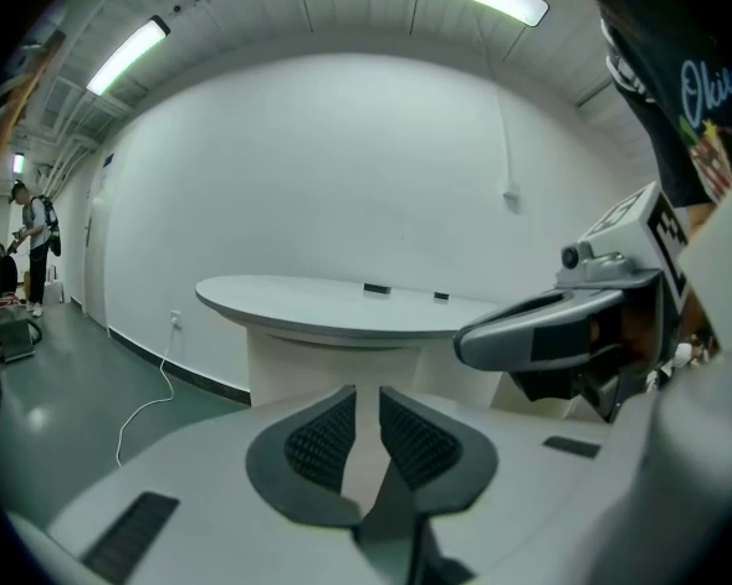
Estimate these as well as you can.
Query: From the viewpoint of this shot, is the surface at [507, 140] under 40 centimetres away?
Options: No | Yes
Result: No
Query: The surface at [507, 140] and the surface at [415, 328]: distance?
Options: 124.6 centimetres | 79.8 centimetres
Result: 124.6 centimetres
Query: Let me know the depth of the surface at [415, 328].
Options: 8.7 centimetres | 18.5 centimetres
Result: 18.5 centimetres
